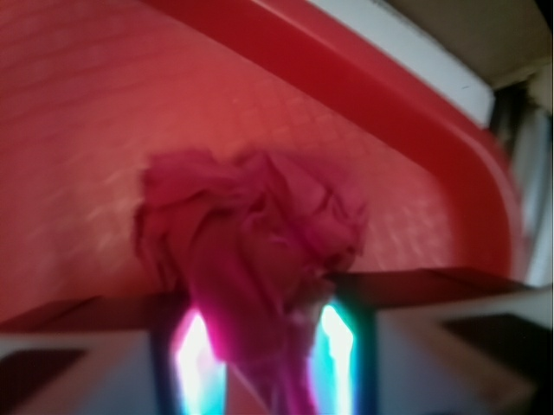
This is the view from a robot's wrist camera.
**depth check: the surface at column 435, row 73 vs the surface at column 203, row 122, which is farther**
surface at column 435, row 73

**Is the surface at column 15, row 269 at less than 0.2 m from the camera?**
yep

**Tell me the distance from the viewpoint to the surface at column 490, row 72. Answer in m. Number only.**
0.13

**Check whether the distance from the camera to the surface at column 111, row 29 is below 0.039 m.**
nope

